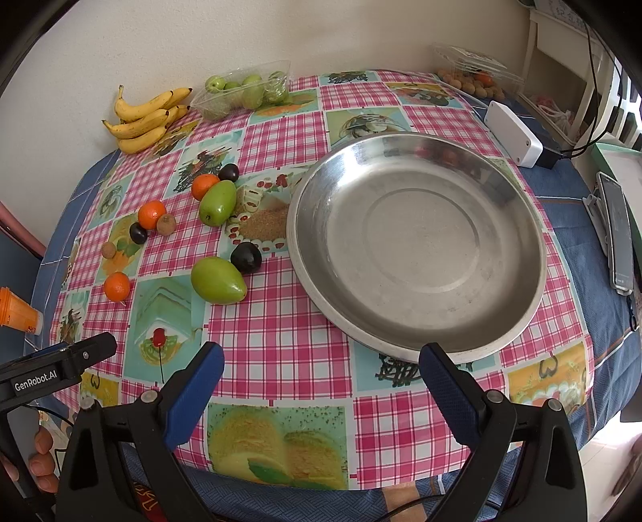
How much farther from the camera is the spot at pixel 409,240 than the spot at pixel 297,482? 2.9 in.
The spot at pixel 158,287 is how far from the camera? 8.9 in.
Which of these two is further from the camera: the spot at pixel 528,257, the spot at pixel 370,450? The spot at pixel 528,257.
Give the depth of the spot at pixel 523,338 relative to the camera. 5.9 in.
